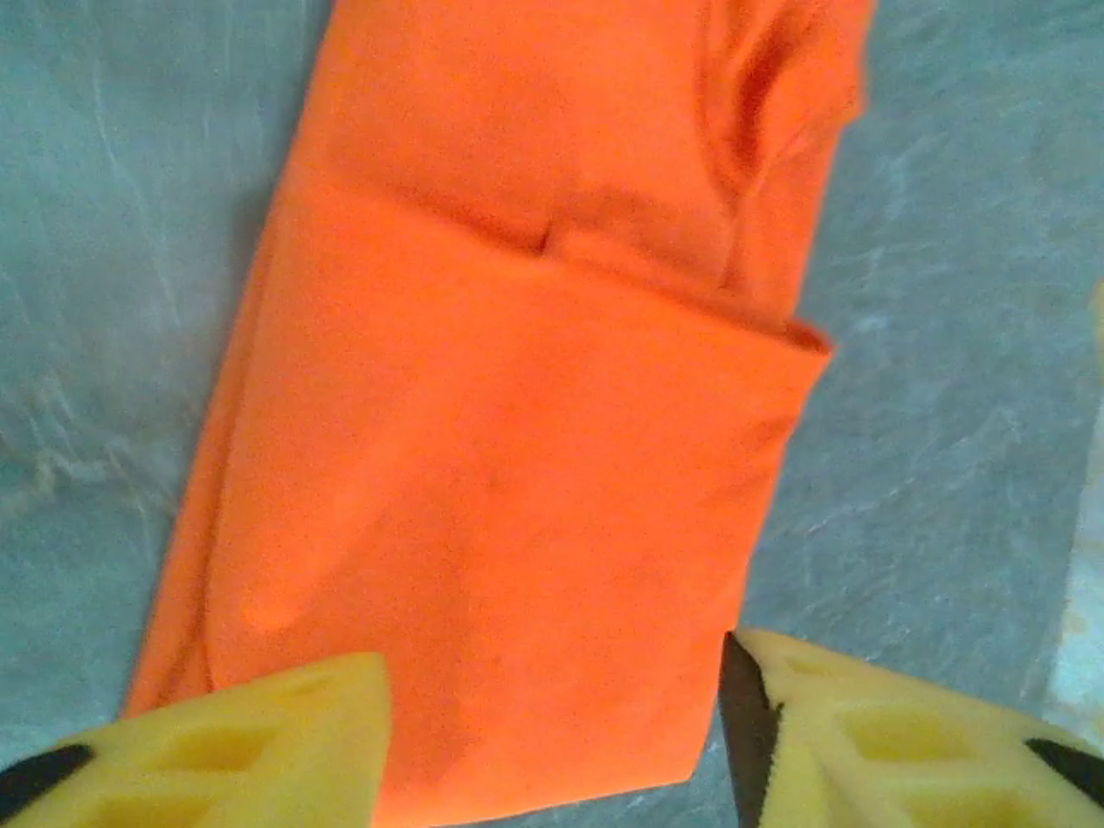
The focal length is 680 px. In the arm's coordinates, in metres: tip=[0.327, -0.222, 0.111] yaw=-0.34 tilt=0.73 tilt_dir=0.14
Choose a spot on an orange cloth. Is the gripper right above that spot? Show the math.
Orange cloth: pixel (520, 371)
Where the gripper would land: (324, 523)
Offset right in the image ≈ 0.056 m
Offset up in the image ≈ 0.034 m
Image right, in the arm's axes = (cos(yaw), sin(yaw)) = (cos(-0.34), sin(-0.34)) = (0.943, -0.333)
Image up, in the arm's axes = (-sin(yaw), cos(yaw)) = (0.333, 0.943)
Move = offset right × image right + offset up × image up = 0.056 × (0.943, -0.333) + 0.034 × (0.333, 0.943) = (0.064, 0.013) m
New position = tip + move = (0.327, -0.222) + (0.064, 0.013) = (0.391, -0.209) m
Length of the move = √(0.064² + 0.013²) = 0.065 m
Lined up (within 0.02 m)? 0.065 ≥ 0.02, so no
